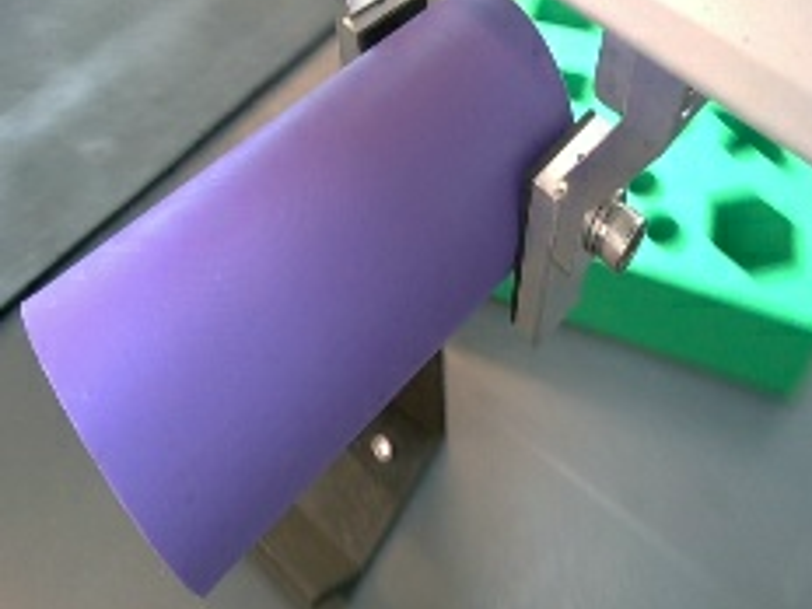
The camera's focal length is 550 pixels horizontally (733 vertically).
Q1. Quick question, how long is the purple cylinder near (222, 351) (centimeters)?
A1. 10.5

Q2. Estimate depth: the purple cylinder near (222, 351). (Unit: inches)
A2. 3.6

